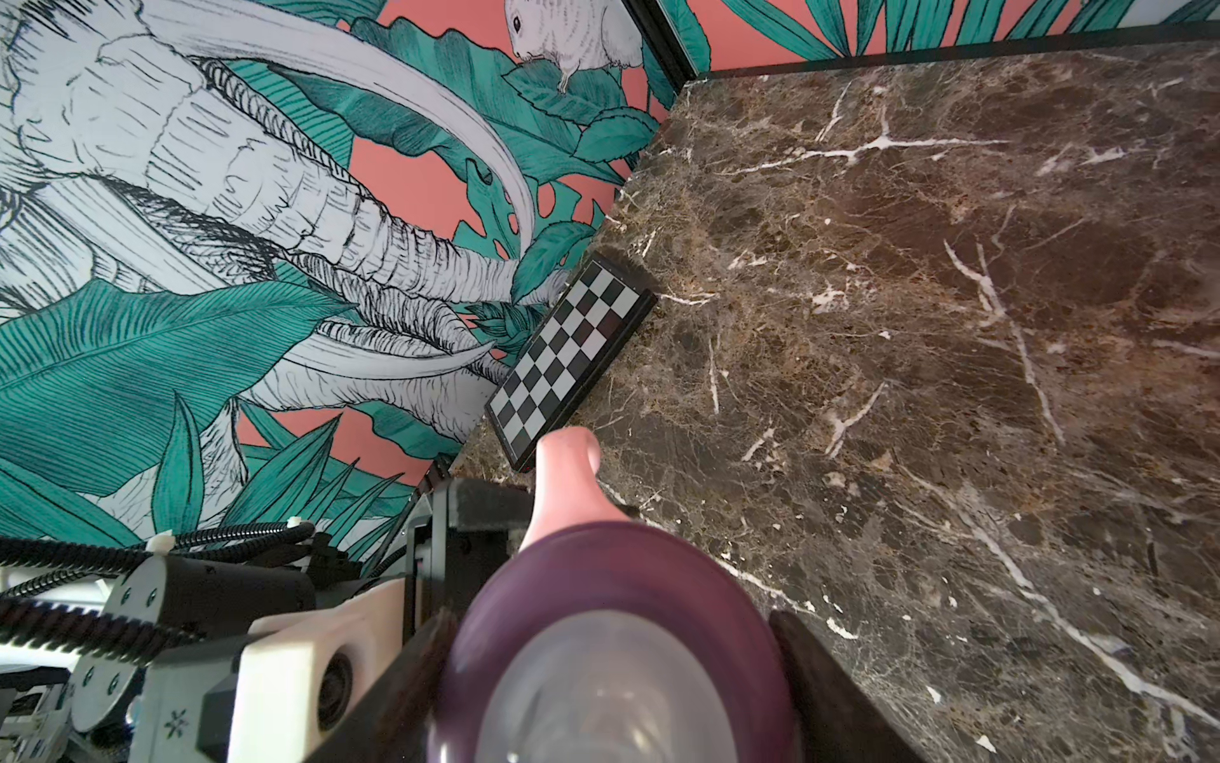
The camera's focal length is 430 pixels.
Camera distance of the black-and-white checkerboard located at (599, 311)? The camera is 56.3 centimeters from the black-and-white checkerboard located at (599, 311).
